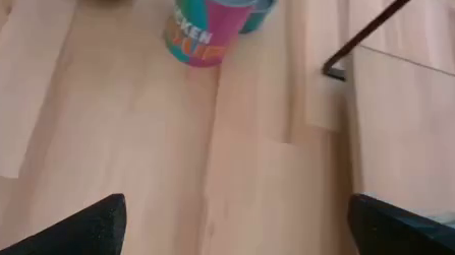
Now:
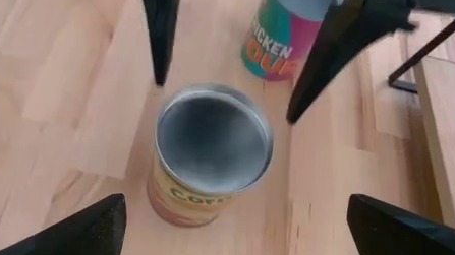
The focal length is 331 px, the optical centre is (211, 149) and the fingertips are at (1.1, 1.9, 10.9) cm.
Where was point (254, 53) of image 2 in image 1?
[174, 35]
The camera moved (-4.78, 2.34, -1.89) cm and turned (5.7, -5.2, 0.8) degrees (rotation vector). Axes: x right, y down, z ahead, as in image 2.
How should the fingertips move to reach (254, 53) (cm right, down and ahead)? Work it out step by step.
In image 1: (174, 35)
Lens distortion: small
With the camera's turn undone = (174, 35) rotated by (-5.7, 5.2, -0.8) degrees = (204, 72)
Shift in x = 204 - 254 = -50 px
Pixels from centre = 204 - 211 = -7 px
Depth = (focal length * move right - pixels from centre * move ahead) / shift = (331 * (-4.78) - (-7) * (-1.89)) / (-50) = (-1582.18 - 13.23) / (-50) = -1595.41 / (-50) = 31.9 cm
Right of the camera = (x - centre x) * depth / focal length = (254 - 211) * 31.9 / 331 = 4.1 cm
Down from the camera = (y - centre y) * depth / focal length = (53 - 149) * 31.9 / 331 = -9.3 cm
From the fingertips = (right, down, depth) - fingertips = (4.1, -9.3, 31.9) - (1.1, 1.9, 10.9) = (3.0, -11.2, 21.0) cm
Between the fingers? no
